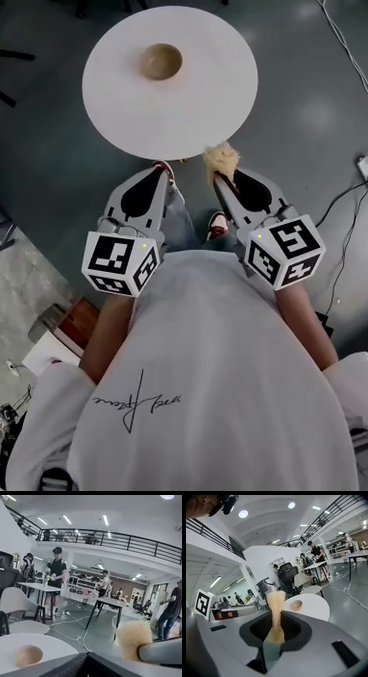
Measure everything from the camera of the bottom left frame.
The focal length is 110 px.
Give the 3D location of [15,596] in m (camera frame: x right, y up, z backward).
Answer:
(-0.838, -0.101, -1.021)

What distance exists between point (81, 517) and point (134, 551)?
9.654 feet

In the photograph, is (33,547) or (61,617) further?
(33,547)

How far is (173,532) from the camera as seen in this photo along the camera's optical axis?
150.97 inches

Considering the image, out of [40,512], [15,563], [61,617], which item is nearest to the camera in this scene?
[61,617]

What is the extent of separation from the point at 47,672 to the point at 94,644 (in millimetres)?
1929

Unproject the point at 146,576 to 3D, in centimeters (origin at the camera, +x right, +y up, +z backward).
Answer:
(284.0, 55.0, -525.2)

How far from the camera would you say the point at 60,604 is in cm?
360.6

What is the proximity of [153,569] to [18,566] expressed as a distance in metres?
5.329

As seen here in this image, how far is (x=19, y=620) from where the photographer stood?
1.751 m

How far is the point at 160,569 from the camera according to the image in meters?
4.086

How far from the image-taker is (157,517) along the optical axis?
372.1 centimetres

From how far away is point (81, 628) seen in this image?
222.6 cm

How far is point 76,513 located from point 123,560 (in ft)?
10.296

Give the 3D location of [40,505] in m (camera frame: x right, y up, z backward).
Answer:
(-2.441, 4.108, -4.421)

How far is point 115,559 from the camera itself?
4719mm

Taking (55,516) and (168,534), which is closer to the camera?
(168,534)

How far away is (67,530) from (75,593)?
3.263m

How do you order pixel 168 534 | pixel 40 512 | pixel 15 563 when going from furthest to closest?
pixel 40 512, pixel 168 534, pixel 15 563

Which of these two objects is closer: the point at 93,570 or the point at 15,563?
the point at 15,563

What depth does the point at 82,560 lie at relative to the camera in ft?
17.709

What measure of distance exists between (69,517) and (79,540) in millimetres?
1286

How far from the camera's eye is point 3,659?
0.288 m
